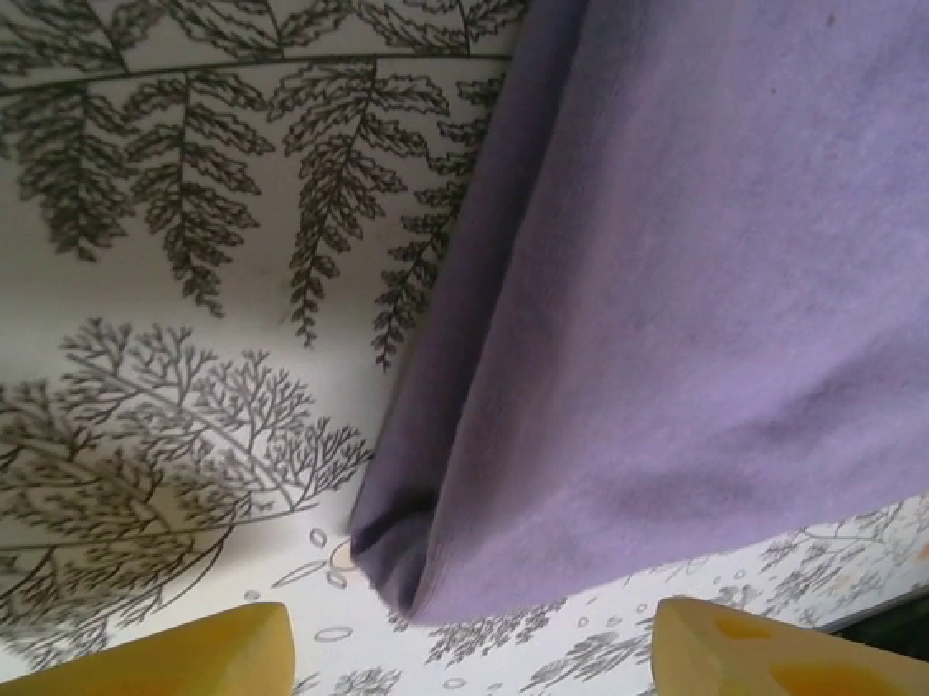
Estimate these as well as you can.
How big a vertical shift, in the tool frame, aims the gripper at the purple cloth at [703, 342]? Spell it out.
Up thirty-two millimetres.
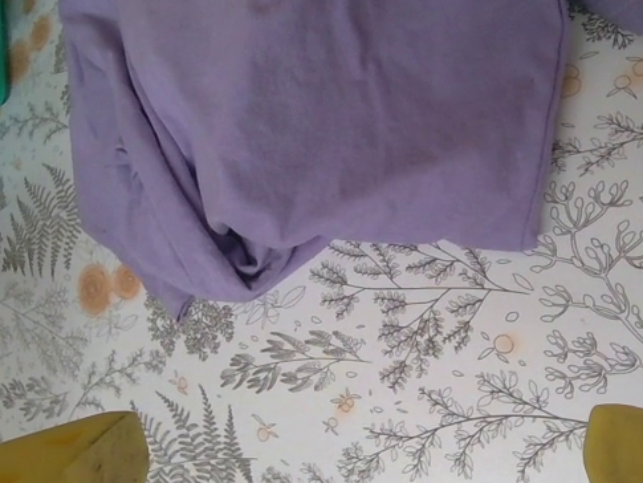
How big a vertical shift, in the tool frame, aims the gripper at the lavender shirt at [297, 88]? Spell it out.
Up thirty millimetres.
